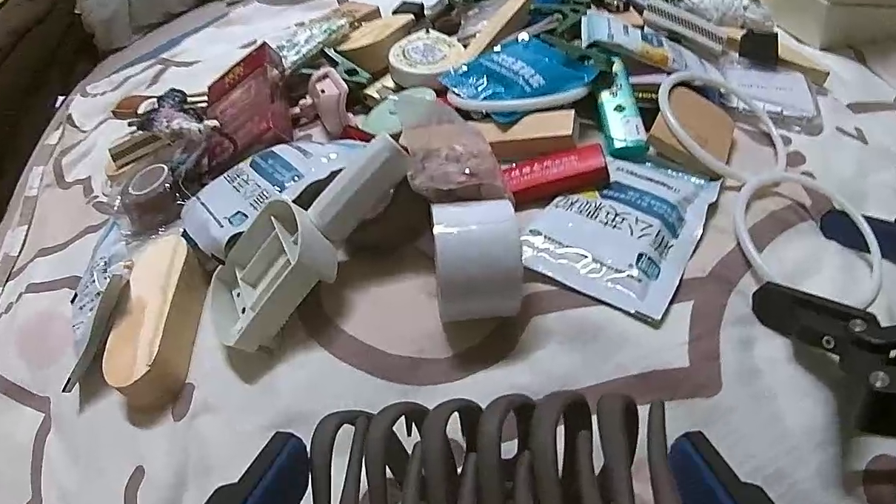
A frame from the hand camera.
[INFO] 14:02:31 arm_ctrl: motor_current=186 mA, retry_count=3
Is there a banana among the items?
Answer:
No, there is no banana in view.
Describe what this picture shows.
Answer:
Many small household items, including packets, rolls and wooden pieces, are scattered over a patterned cloth, with a gripper at the bottom edge.
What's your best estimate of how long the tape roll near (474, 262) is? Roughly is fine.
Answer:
approx. 4 cm
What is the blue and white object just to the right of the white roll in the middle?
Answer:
A flat packet with printed writing
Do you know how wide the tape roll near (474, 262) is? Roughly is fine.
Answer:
approx. 3 cm
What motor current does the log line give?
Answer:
186 mA
